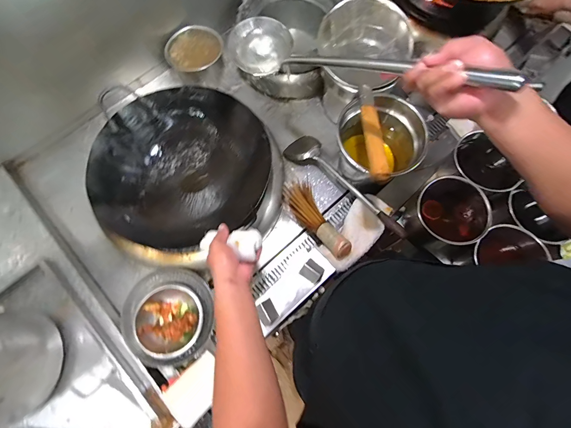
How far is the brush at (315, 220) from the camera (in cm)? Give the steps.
Edge pixels: (289, 184), (342, 259)
Physical size across the view ≈ 25.7 cm
Size in pixels = √((342 − 289)² + (259 − 184)²) = 92 px
Focal length ≈ 290 px
Distance = focal length × physical size ÷ size in pixels = 290 × 25.7 ÷ 92 = 81.0 cm
